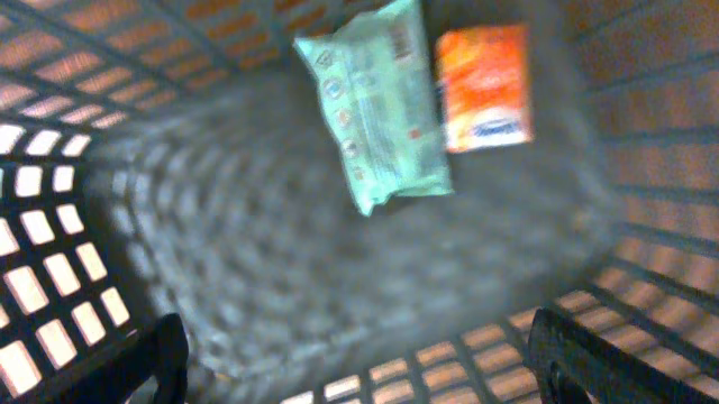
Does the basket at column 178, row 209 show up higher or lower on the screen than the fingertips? The basket at column 178, row 209 is higher in the picture.
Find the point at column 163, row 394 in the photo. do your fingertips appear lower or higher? The fingertips are higher in the photo.
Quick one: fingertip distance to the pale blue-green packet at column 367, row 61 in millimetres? It measures 166 millimeters.
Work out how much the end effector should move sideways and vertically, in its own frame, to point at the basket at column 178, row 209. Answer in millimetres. You'd move 135 millimeters left and 50 millimeters down.
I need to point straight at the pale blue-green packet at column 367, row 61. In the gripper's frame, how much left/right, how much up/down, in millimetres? Shift 5 millimeters right and 53 millimeters up.
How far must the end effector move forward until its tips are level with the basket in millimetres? 168 millimeters ahead.
